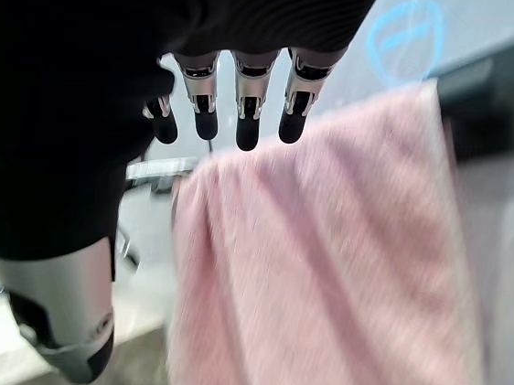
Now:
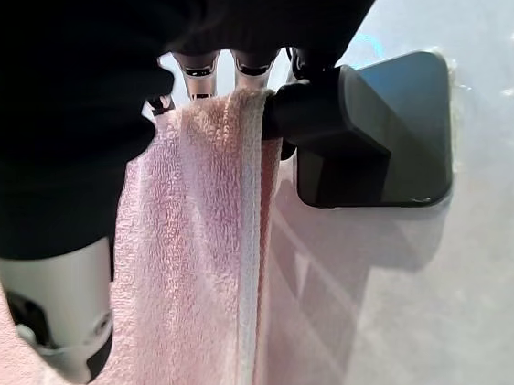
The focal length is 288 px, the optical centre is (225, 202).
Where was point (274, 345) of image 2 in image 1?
[416, 297]
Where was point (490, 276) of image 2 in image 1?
out of view
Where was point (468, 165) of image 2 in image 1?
out of view
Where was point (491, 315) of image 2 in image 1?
out of view
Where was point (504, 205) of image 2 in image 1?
out of view
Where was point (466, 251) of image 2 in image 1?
out of view
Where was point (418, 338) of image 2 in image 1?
out of view
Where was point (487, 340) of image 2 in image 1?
out of view
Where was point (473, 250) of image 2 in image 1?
out of view
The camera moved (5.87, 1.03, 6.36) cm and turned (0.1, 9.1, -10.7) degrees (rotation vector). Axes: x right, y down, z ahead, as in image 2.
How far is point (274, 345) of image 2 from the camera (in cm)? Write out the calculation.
Match in image 1: (416, 297)
Lens distortion: small
Without the rotation = (416, 297) rotated by (-0.1, -9.1, 10.7) degrees = (338, 317)
Shift in x = 338 - 274 = 64 px
Pixels from centre = 338 - 225 = 113 px
Depth = (focal length * move right - pixels from centre * move ahead) / shift = (288 * 5.87 - 113 * 6.36) / 64 = (1690.56 - 718.68) / 64 = 971.88 / 64 = 15.2 cm
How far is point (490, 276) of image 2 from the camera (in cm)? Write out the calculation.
Match in image 1: out of view, so can't triangulate
Estimated depth ~ 10.0 cm
